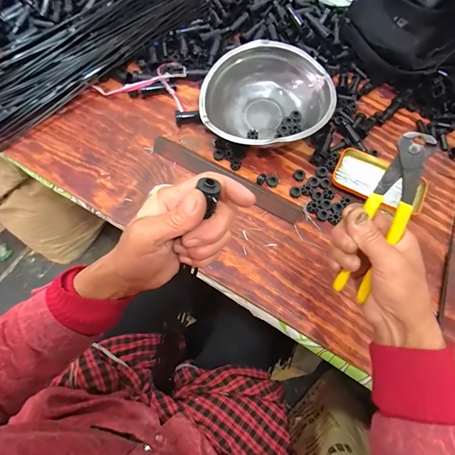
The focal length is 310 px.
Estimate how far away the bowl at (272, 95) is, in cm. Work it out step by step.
Edges: (199, 94), (336, 93)
Actual size ~ 22.4 cm
Size in the image = sqrt((336 - 199)**2 + (94 - 93)**2) = 137 px
Distance = focal length * actual size / size in the image = 310 * 22.4 / 137 = 50.7 cm
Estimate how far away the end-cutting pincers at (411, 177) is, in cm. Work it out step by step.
Edges: (424, 133), (357, 302)
Actual size ~ 17.3 cm
Size in the image = sqrt((424 - 357)**2 + (302 - 133)**2) = 182 px
Distance = focal length * actual size / size in the image = 310 * 17.3 / 182 = 29.5 cm
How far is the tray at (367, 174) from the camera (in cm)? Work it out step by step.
Edges: (337, 163), (423, 202)
Actual size ~ 15.2 cm
Size in the image = sqrt((423 - 337)**2 + (202 - 163)**2) = 94 px
Distance = focal length * actual size / size in the image = 310 * 15.2 / 94 = 50.1 cm
